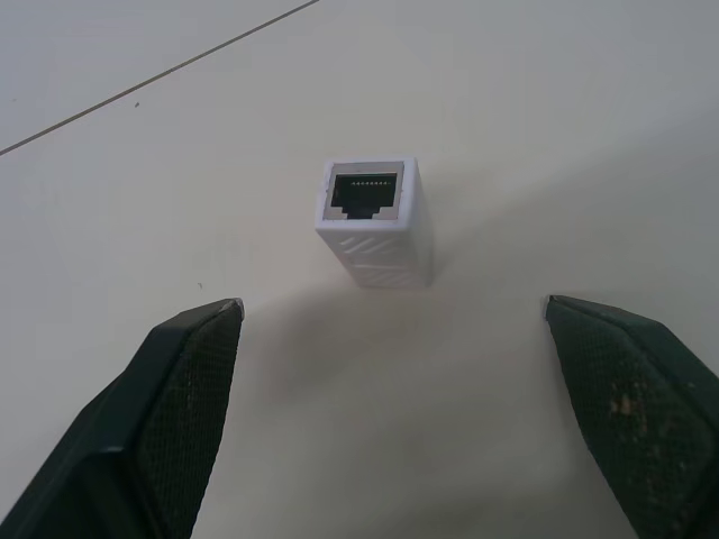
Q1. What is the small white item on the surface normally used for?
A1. Joining network cables

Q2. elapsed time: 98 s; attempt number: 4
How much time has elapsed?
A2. 98 s

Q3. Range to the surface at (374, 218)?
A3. 93 mm

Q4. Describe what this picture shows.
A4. A small white block with a network-style socket stands on a pale surface, with two dark gripper fingers reaching in from the lower corners.

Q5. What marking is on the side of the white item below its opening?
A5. Raised diagonal ridges

